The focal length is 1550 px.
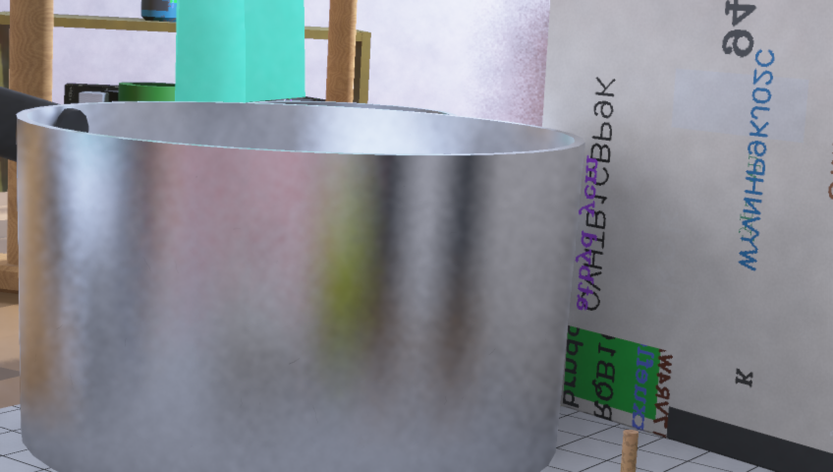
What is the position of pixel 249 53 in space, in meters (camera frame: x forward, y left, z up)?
(0.858, 0.092, 0.101)

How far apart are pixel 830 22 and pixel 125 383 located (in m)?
0.22

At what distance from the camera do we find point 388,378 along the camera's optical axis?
0.40 meters

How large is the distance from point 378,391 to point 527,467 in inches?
2.48

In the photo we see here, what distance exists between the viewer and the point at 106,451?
415 millimetres

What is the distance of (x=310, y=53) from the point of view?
10.625 feet

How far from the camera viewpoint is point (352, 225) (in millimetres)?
392

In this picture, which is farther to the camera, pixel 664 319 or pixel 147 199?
pixel 664 319

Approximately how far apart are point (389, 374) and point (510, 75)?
116.07 inches

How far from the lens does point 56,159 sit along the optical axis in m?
0.41

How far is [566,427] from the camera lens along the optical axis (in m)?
0.50

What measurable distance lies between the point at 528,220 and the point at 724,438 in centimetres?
10.8

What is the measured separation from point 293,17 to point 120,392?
52.8 centimetres

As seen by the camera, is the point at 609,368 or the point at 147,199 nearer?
the point at 147,199

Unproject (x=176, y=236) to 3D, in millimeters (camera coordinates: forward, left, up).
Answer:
(395, 61, 0)

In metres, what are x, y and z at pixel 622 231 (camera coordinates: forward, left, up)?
(0.503, -0.067, 0.001)

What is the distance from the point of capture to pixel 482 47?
3.30 m

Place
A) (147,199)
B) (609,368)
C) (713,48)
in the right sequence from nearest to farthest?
(147,199) → (713,48) → (609,368)

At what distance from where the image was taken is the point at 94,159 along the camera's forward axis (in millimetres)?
404

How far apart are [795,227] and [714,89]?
0.164 ft

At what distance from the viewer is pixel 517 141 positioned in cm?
51.7

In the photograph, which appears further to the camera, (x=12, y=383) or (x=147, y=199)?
(x=12, y=383)

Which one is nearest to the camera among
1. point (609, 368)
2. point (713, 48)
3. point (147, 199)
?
point (147, 199)
